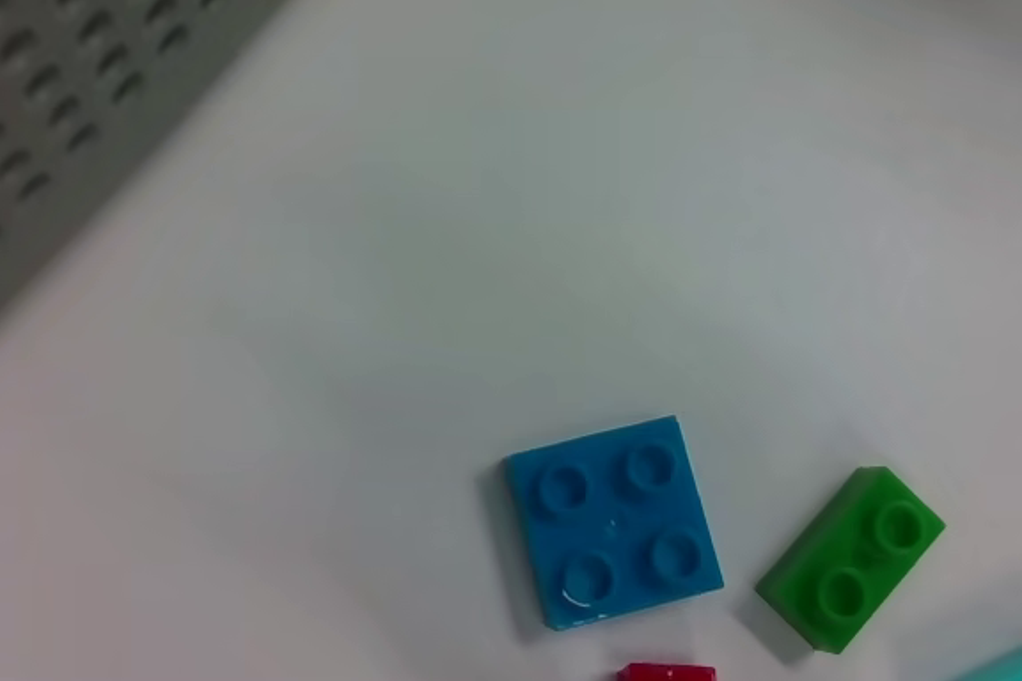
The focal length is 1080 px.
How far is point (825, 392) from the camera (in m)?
0.204
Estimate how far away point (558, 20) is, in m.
0.212
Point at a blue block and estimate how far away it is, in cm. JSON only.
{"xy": [614, 524], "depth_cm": 19.0}
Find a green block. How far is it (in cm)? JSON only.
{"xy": [849, 557], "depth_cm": 19.1}
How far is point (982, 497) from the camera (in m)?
0.204
